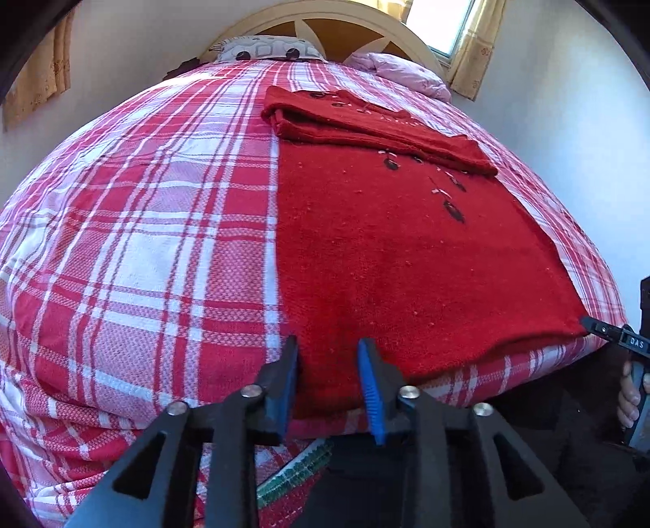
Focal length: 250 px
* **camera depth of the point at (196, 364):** 10.9 cm.
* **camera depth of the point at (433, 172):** 27.9 cm.
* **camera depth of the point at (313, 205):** 18.0 cm.
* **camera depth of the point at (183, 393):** 10.1 cm.
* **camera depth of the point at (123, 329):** 10.4 cm.
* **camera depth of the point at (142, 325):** 11.0 cm.
